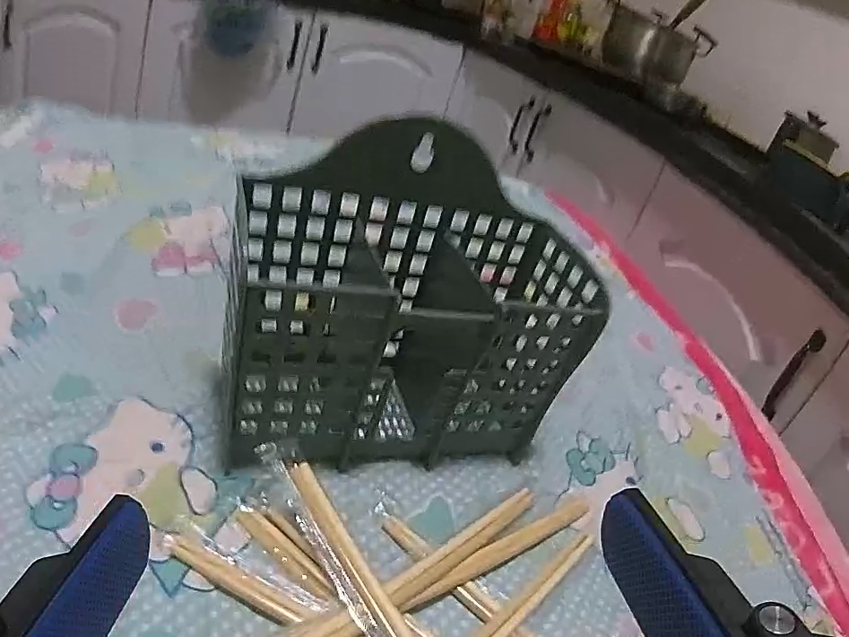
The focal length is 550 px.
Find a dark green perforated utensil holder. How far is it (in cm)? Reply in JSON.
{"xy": [403, 314], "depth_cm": 21.9}
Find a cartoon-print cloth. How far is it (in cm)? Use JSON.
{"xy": [10, 362], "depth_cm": 26.1}
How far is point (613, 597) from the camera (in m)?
0.244
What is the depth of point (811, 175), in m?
0.545
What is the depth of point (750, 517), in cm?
31.6
